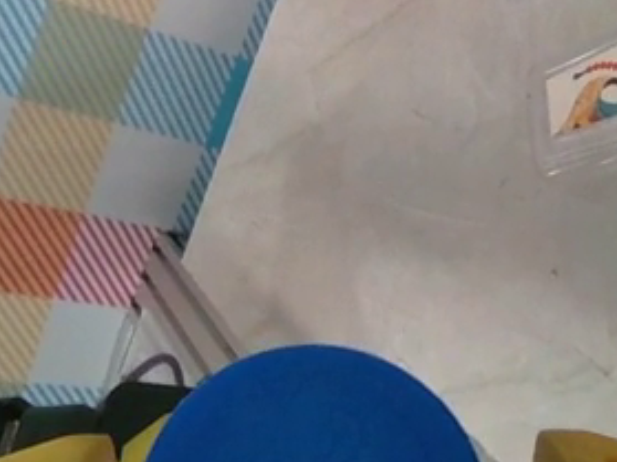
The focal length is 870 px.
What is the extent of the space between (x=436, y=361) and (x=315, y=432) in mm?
396

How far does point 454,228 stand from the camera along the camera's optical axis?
0.478 meters

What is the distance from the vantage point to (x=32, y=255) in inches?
29.96

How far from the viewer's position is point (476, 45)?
48.6cm

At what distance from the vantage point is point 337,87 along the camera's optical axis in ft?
1.969

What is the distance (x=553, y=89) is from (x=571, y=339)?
4.70 inches

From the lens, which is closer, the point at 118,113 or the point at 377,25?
the point at 377,25

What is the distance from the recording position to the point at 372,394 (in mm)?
89

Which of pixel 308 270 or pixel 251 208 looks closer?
pixel 308 270

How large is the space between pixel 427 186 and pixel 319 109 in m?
0.142

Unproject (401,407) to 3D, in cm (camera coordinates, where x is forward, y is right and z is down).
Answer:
(8.8, 0.9, 1.7)

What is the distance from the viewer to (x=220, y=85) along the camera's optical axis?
2.537 feet

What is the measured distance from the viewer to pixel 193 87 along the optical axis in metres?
0.762

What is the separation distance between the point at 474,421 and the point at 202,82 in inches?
16.96

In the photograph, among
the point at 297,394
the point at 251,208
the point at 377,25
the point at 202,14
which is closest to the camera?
the point at 297,394

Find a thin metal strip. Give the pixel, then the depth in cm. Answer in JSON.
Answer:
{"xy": [191, 306], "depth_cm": 72.2}

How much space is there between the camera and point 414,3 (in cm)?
54.1

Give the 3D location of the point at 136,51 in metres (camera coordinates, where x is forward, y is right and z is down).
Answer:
(0.725, -0.146, -0.152)
